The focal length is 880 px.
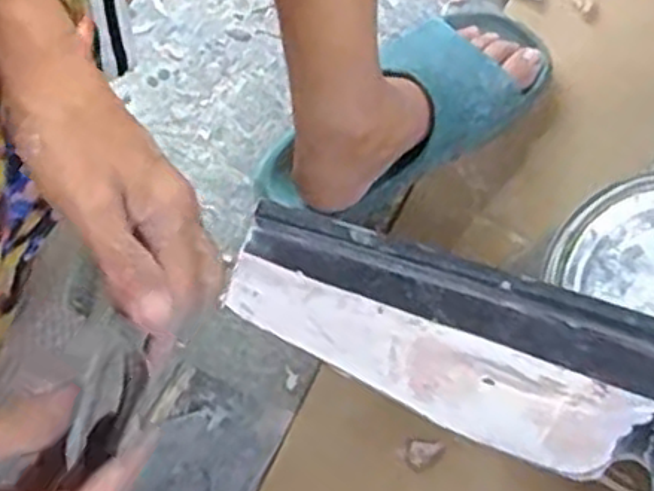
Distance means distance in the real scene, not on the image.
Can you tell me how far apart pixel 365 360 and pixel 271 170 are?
291 mm

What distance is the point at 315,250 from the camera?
1.601 ft

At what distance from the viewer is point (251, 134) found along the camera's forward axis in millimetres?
752

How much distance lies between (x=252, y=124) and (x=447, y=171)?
6.72 inches

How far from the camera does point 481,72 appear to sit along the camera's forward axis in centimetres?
70.2

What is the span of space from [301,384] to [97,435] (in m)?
0.33

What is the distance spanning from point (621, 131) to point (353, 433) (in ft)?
1.07

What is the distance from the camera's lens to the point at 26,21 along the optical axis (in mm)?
349

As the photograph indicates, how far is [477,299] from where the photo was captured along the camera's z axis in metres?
0.49

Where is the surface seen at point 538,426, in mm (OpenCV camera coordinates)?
(112, 96, 492)

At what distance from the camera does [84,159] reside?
34.7 centimetres

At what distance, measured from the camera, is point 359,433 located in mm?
706

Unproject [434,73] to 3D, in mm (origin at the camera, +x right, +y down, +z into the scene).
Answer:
(84, -137, 701)

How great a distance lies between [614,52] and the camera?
30.10 inches

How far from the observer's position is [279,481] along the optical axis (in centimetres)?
70.0

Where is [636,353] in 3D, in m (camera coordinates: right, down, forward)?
(0.166, 0.057, 0.496)
